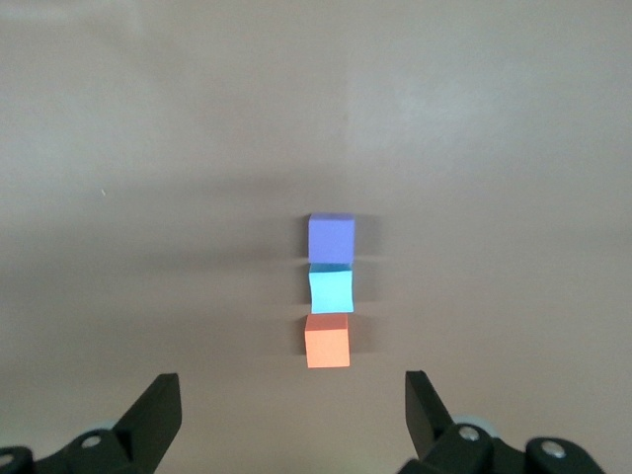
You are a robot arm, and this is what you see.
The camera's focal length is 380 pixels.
Q1. Is it pixel [497, 448] or pixel [150, 210] that's farther from the camera?
A1. pixel [150, 210]

Q2. What's the distance from my viewpoint to pixel [53, 285] in cm? Number only.
A2. 61.8

Q3. Looking at this photo, what's the depth of pixel [607, 306] in cm? Number only.
A3. 57.2

Q4. which is deeper pixel [433, 71] or pixel [431, 308]
A4. pixel [431, 308]

Q5. Are the camera and pixel [0, 165] separated by more than 30 centimeters?
A5. Yes.

Q6. What is the Euclidean distance between pixel [53, 285] and pixel [497, 448] in cm? Number only.
A6. 70.6

